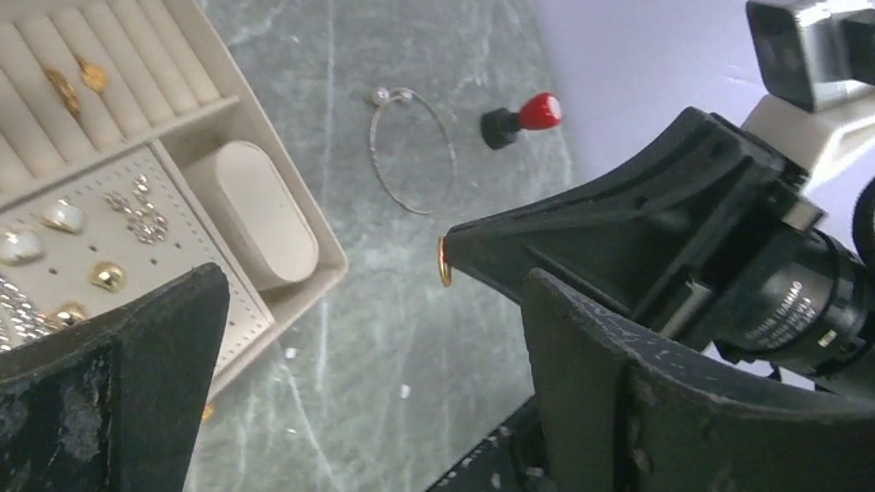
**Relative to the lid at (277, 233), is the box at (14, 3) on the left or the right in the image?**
left

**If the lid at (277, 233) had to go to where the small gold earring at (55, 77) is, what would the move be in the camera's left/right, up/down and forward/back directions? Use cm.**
left: 8.0 cm; up: 6.3 cm; back: 4.1 cm

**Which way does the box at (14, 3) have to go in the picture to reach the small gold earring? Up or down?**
down

